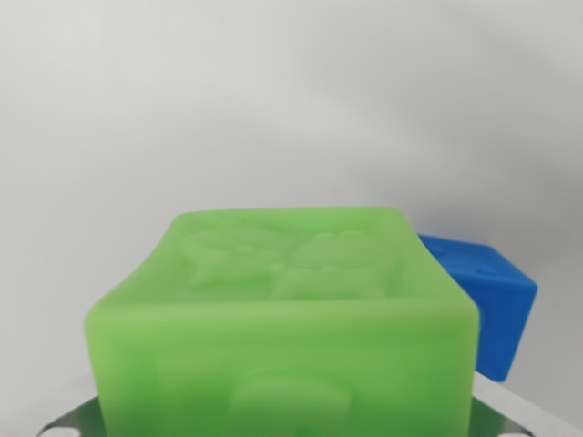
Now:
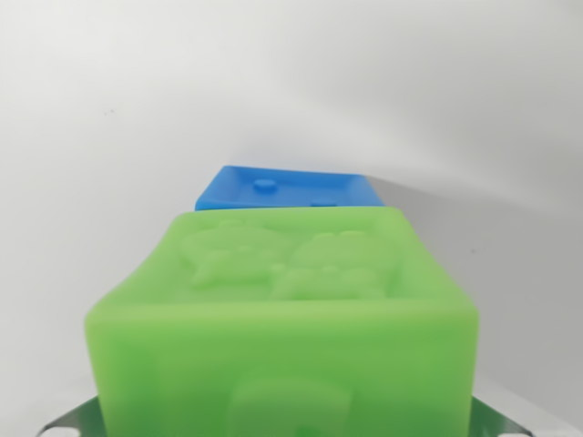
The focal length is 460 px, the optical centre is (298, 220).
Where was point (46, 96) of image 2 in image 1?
[298, 179]
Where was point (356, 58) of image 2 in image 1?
[498, 176]
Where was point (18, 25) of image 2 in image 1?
[290, 135]
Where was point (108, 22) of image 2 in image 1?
[348, 139]
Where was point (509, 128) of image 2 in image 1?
out of view
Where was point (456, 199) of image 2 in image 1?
[547, 269]
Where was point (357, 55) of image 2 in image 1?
[499, 175]
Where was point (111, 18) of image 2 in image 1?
[350, 138]
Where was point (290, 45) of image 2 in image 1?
[458, 164]
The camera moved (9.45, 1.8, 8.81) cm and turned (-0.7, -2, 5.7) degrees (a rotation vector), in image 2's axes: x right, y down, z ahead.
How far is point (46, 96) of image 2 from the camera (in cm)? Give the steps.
Same point in image 1: (298, 179)
Lens distortion: small
Corrected for the turn = (298, 179) rotated by (0.7, 2, -5.7) degrees = (310, 173)
Disparity in x = 310 − 46 = 264 px
Pixels from centre = 310 − 298 = 12 px
Depth = (focal length × move right − pixels from centre × move ahead) / disparity = (460 × 9.45 − 12 × 8.81) / 264 = (4347 − 105.72) / 264 = 4241.28 / 264 = 16.1 cm
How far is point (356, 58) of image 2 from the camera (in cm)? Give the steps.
Same point in image 1: (498, 176)
Lens distortion: small
Corrected for the turn = (498, 176) rotated by (0.7, 2, -5.7) degrees = (512, 149)
Disparity in x = 512 − 356 = 156 px
Pixels from centre = 512 − 298 = 214 px
Depth = (focal length × move right − pixels from centre × move ahead) / disparity = (460 × 9.45 − 214 × 8.81) / 156 = (4347 − 1885.34) / 156 = 2461.66 / 156 = 15.8 cm
